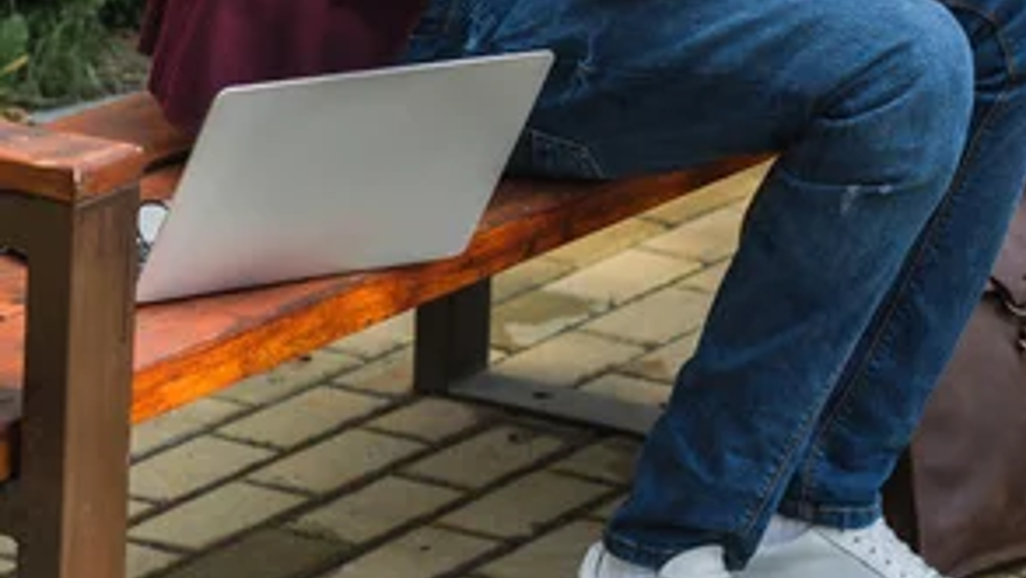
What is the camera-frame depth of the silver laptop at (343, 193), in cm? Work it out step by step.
Opposite edges: (137, 302), (551, 57)
Physical size across the line of sight ≈ 44.5 cm
Size in pixels = √((551 - 137)² + (302 - 57)²) = 481 px
Focal length ≈ 5290 px
Distance from the camera = focal length · physical size / size in pixels = 5290 · 44.5 / 481 = 489.4 cm
